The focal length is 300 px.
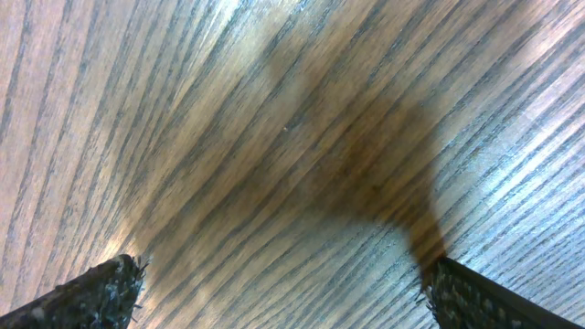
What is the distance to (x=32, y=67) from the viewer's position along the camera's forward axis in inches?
3.46

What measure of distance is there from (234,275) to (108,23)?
0.089 meters

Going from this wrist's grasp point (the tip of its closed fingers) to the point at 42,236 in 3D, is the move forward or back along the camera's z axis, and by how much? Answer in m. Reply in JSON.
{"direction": "forward", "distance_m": 0.017}

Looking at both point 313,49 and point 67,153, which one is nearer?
point 313,49

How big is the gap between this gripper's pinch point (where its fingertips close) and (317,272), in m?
0.013

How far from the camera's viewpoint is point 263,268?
0.104 metres

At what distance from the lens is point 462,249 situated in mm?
92

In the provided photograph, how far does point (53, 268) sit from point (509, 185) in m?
0.165

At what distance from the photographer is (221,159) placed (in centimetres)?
9.1

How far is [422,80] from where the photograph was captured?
0.249 feet

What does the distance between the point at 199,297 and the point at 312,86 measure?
0.090 metres

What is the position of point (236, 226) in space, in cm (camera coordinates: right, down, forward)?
(-1.8, 2.1, 9.9)

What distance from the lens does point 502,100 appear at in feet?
0.246

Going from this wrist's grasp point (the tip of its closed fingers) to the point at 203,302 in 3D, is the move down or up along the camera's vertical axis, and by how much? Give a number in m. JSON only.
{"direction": "down", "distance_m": 0.019}

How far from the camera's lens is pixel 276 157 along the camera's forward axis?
3.48 inches

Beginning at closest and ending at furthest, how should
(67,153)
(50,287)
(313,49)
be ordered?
1. (313,49)
2. (67,153)
3. (50,287)

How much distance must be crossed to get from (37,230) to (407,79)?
0.458 ft

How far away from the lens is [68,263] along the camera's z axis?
0.116 m

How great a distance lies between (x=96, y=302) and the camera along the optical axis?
7.3 cm

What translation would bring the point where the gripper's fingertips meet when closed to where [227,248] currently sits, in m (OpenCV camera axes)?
(-0.022, -0.005, 0.008)

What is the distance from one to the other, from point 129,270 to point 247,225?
3.7 centimetres

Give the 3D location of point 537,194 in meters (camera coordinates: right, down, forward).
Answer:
(0.070, 0.009, 0.083)

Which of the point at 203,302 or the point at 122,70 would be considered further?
the point at 203,302

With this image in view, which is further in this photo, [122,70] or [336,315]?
[336,315]

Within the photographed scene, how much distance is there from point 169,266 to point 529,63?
12.6 centimetres

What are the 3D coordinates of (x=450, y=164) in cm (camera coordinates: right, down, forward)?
(4.5, 0.1, 8.3)

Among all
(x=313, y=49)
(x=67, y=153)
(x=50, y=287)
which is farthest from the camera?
(x=50, y=287)
